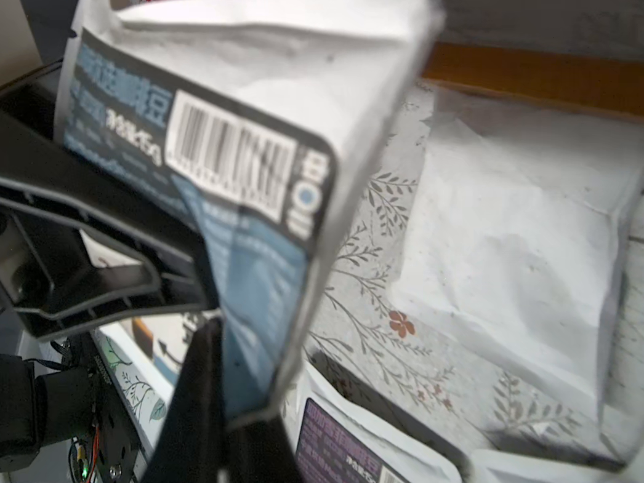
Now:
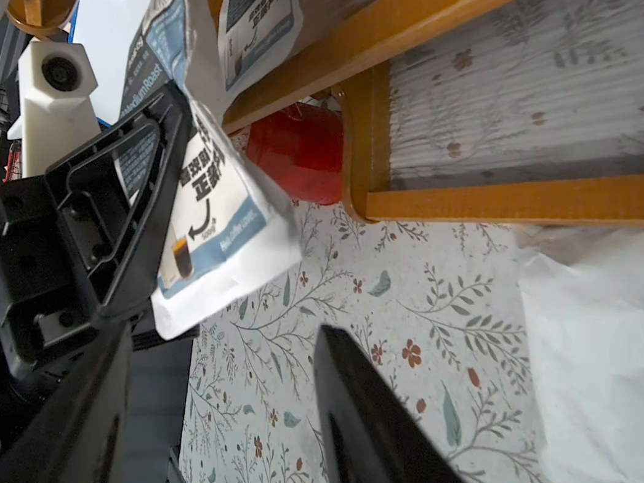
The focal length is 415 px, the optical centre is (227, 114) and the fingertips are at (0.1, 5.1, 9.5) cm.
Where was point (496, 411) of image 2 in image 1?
[359, 245]
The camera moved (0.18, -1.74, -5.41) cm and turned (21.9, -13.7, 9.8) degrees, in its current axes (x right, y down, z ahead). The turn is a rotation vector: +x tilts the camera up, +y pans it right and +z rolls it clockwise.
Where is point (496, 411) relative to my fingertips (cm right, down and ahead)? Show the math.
Match in image 1: (359, 245)
Lens distortion: small
Corrected for the turn = (359, 245) rotated by (-21.9, 13.7, -9.8) degrees = (578, 445)
Disparity in x = 578 - 496 = 82 px
Pixels from centre = 578 - 227 = 351 px
Depth = (focal length × move right - pixels from centre × move ahead) / disparity = (415 × 0.18 - 351 × (-5.41)) / 82 = (74.7 - (-1898.91)) / 82 = 1973.61 / 82 = 24.1 cm
Right of the camera ≈ 15.7 cm
Down from the camera ≈ 16.2 cm
From the fingertips = (right, down, depth) - fingertips = (15.7, 16.2, 24.1) - (0.1, 5.1, 9.5) = (15.6, 11.1, 14.6) cm
Between the fingers? no
